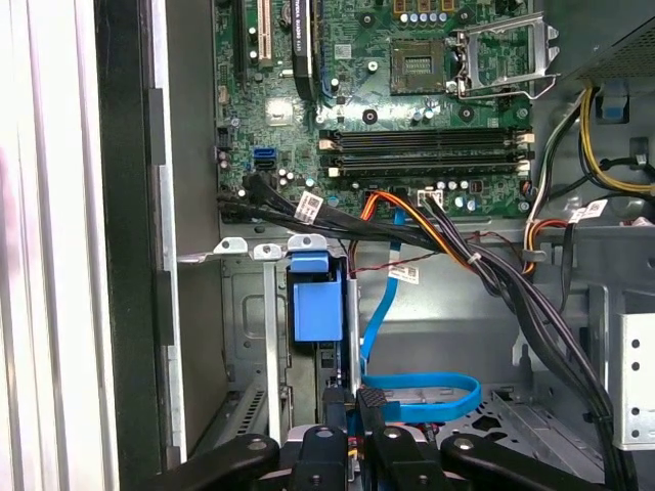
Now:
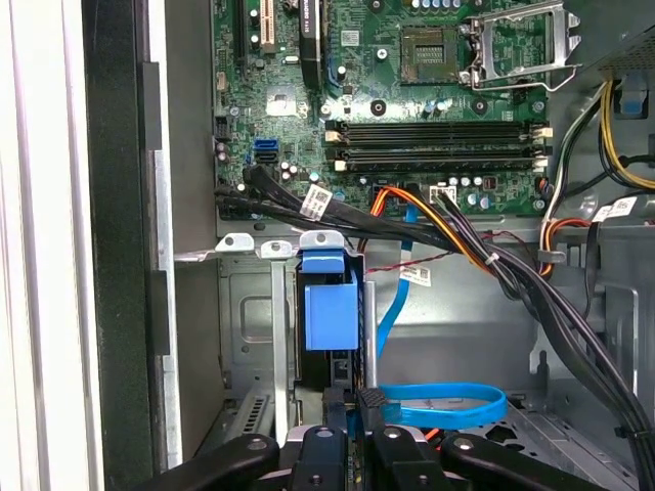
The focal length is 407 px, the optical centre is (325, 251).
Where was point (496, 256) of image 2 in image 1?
[478, 255]
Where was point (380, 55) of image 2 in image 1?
[371, 67]
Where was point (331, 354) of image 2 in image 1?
[318, 345]
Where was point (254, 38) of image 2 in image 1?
[252, 53]
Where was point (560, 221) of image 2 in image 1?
[542, 222]
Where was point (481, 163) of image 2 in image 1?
[466, 168]
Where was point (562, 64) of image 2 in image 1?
[542, 74]
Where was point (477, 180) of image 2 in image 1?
[463, 184]
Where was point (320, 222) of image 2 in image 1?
[313, 225]
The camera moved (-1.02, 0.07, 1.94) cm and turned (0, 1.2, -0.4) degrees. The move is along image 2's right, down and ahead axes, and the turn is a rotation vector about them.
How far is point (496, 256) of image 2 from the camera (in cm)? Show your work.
Same point in image 1: (478, 255)
Lens distortion: small
Without the rotation = (478, 255) rotated by (0, -1.2, 0.4) degrees = (468, 256)
Shift in x = 468 − 496 = -28 px
Pixels from centre = 468 − 325 = 143 px
Depth = (focal length × move right − pixels from centre × move ahead) / shift = (407 × (-1.02) − 143 × 1.94) / (-28) = (-415.14 − 277.42) / (-28) = -692.56 / (-28) = 24.7 cm
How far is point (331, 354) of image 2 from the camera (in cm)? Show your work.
Same point in image 1: (318, 345)
Lens distortion: small
Without the rotation = (318, 345) rotated by (0, -1.2, 0.4) degrees = (309, 345)
Shift in x = 309 − 331 = -22 px
Pixels from centre = 309 − 325 = -16 px
Depth = (focal length × move right − pixels from centre × move ahead) / shift = (407 × (-1.02) − (-16) × 1.94) / (-22) = (-415.14 − (-31.04)) / (-22) = -384.1 / (-22) = 17.5 cm
